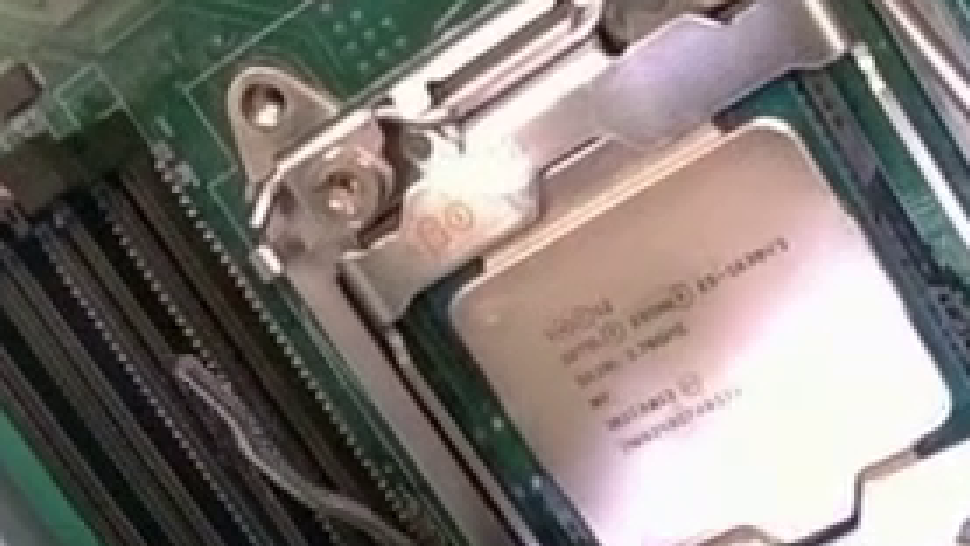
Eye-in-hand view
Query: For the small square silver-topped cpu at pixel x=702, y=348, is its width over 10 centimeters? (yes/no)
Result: no
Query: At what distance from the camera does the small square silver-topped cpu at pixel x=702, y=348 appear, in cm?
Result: 14.7
